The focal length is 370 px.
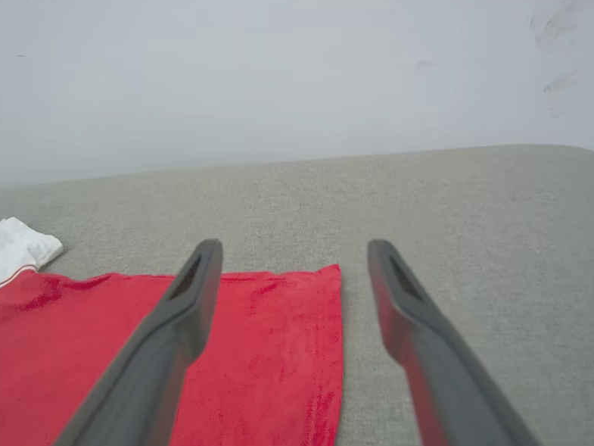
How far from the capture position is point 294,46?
0.56 metres

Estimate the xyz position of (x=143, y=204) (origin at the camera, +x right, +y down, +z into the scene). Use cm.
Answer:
(-18.2, -2.2, 43.3)

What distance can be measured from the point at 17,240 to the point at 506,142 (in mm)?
713

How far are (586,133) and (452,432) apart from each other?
28.75 inches

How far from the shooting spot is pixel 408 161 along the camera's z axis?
447mm

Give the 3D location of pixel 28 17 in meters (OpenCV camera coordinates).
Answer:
(-0.425, -0.325, 0.563)

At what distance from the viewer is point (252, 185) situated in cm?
44.1

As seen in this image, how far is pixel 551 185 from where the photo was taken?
0.38 metres

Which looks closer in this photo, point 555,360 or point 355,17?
point 555,360

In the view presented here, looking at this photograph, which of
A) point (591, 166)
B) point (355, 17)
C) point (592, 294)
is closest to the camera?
point (592, 294)

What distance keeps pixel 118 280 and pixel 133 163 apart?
44.9 centimetres

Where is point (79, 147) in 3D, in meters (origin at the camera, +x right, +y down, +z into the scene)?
(-0.414, -0.145, 0.689)

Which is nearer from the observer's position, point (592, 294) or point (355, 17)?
point (592, 294)

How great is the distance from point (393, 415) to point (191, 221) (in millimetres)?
267

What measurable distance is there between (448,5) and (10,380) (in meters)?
0.65

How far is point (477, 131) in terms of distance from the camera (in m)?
0.62

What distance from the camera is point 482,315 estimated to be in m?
0.26

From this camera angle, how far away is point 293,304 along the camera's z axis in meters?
0.27

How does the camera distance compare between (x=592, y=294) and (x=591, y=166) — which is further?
(x=591, y=166)

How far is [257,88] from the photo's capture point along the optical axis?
1.979 feet

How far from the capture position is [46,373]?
25.2 centimetres

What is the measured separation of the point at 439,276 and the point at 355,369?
0.342 feet

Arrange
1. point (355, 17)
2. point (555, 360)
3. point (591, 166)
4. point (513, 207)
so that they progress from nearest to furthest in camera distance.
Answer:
point (555, 360) < point (513, 207) < point (591, 166) < point (355, 17)
